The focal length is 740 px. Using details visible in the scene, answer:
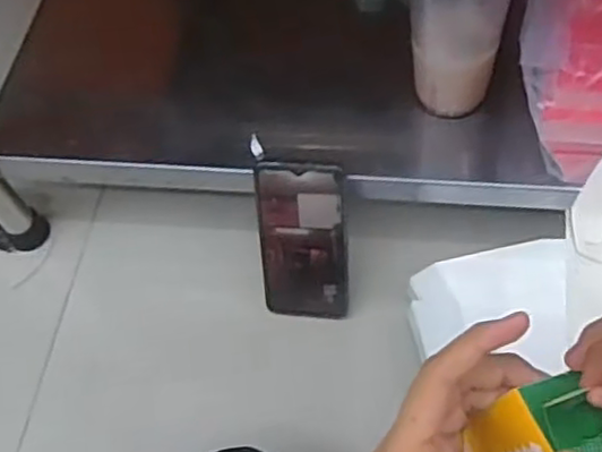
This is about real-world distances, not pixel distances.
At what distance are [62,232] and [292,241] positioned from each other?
0.908ft

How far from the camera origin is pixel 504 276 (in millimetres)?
671

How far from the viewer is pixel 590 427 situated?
283mm

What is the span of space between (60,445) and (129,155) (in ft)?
0.847

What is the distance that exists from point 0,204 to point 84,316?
13.3 centimetres

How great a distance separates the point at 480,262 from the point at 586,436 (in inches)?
15.81

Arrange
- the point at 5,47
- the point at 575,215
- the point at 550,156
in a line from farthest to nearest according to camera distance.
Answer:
1. the point at 5,47
2. the point at 550,156
3. the point at 575,215

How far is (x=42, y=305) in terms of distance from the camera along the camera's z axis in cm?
79.0

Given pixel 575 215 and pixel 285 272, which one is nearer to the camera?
pixel 575 215

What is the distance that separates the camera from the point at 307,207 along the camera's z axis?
62.4 centimetres

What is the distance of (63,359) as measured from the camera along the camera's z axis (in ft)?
2.278

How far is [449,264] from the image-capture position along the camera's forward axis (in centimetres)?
67.7

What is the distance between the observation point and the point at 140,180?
0.665m

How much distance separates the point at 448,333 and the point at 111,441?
12.32 inches

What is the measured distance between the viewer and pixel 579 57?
51.0 centimetres

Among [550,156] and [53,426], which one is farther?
[53,426]

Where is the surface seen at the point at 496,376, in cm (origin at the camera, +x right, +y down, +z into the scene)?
(7.8, 6.0, 29.4)

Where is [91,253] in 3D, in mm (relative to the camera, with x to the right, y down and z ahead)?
(-207, 27, 744)

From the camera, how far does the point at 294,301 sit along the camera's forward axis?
2.188 ft

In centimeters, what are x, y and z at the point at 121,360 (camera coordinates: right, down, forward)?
(-16.6, 12.5, 69.7)

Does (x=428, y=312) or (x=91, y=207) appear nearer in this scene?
(x=428, y=312)

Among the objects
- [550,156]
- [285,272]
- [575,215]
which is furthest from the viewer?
[285,272]

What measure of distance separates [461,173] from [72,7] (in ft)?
1.391
